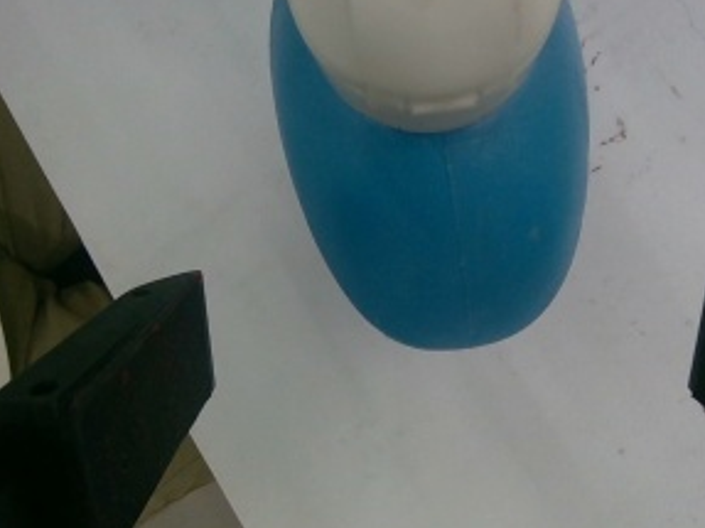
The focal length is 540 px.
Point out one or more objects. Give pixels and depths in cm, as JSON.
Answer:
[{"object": "bottle", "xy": [438, 229], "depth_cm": 7.9}]

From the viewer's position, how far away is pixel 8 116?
0.397 meters

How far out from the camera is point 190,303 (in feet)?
0.296

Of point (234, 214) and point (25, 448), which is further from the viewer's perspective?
point (234, 214)

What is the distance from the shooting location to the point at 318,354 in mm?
249

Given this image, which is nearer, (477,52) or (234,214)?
(477,52)

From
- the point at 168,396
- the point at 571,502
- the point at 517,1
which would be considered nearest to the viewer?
the point at 517,1

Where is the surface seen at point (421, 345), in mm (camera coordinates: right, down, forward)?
(13, 15, 98)

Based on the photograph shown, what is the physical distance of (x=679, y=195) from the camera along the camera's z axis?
0.752 feet

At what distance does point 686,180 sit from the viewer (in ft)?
0.752

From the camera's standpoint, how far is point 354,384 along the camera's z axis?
24.6 cm

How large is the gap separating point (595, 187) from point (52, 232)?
1.284ft

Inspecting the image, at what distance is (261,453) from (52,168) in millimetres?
172

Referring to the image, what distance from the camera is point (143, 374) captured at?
76 millimetres

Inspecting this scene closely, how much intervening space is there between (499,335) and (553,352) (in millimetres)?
152

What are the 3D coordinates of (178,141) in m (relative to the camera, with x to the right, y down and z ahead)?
(-0.083, -0.059, 0.265)

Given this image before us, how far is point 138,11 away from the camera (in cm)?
27.2

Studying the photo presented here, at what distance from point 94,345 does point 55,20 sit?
269mm
